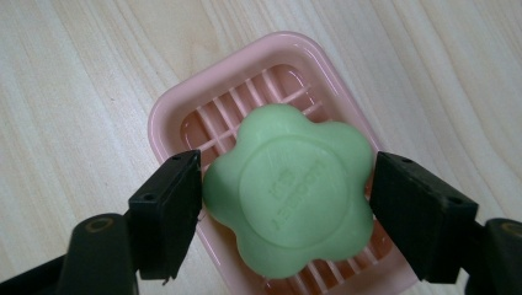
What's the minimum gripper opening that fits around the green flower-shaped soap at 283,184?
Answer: Around 5.4 cm, I'd say.
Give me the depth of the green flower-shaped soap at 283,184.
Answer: Somewhere near 9.2 cm.
